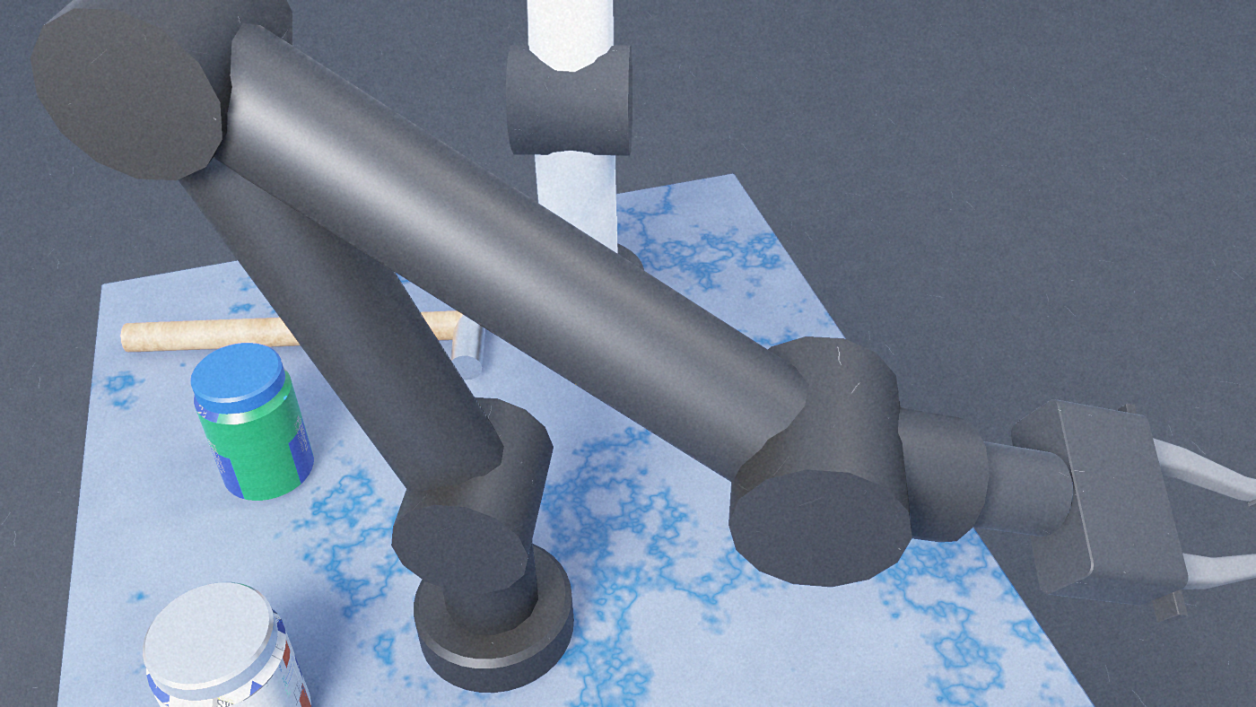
Question: In this picture, how far from the camera is the point at (337,516) (m)?
Answer: 0.812 metres

Question: What's the additional depth of the jar at (252,421) compared with the point at (400,521) (m)?
Answer: 0.160 metres

Question: What's the camera depth reading for the point at (309,342) (m)?
Answer: 0.545 metres

Question: Can you tell me whether the point at (269,676) or the point at (446,321) is closer to the camera?
Answer: the point at (269,676)

Question: What distance separates the point at (135,121) from the camera (m)?
Answer: 0.454 metres

Question: Work out how far the point at (921,132) is from the camera's viewpoint. (Unit: m)
Answer: 2.561 metres

Question: Could you tell me how far apart the point at (921,132) and the jar at (252,421) really are (m)?
Answer: 2.099 metres

